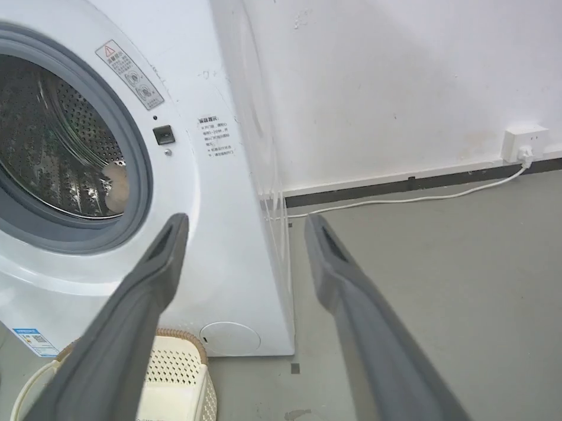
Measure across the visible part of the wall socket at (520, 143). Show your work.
Physical size ≈ 11.5 cm
Opposite edges: (503, 145), (548, 141)
Size in pixels = √((548 − 503)² + (145 − 141)²) = 45 px
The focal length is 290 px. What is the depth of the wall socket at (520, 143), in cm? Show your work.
Distance from the camera = focal length × physical size / size in pixels = 290 × 11.5 / 45 = 74.1 cm
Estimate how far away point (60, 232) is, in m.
0.506
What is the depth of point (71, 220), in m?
0.544
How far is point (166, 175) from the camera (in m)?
0.382
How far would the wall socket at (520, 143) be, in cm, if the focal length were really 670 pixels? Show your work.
Distance from the camera = focal length × physical size / size in pixels = 670 × 11.5 / 45 = 171.2 cm
